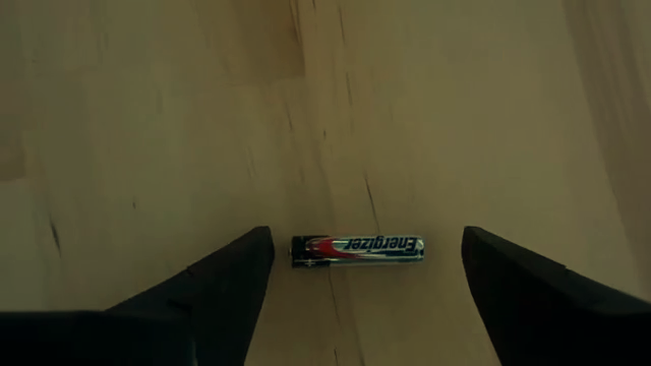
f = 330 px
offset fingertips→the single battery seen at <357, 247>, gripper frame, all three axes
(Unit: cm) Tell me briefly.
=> Go 0.1 centimeters left, 0.0 centimeters down and 0.4 centimeters back.
